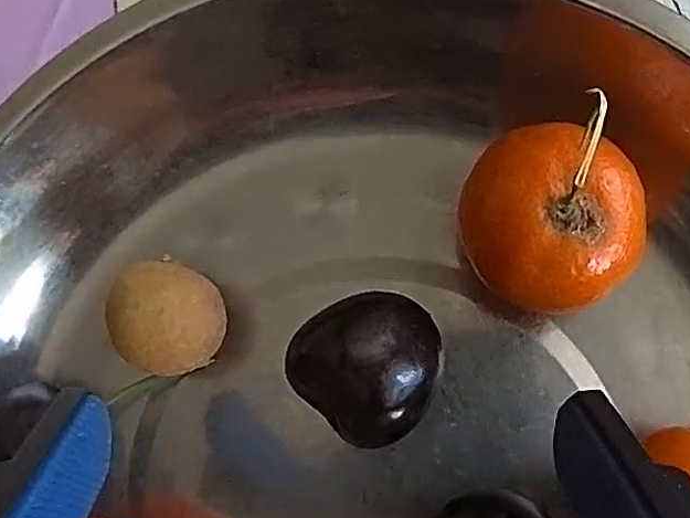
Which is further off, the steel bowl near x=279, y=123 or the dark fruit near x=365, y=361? the steel bowl
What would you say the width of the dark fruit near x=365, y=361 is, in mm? 28 mm
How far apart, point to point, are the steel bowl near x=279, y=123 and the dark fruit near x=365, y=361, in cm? 6.2 cm
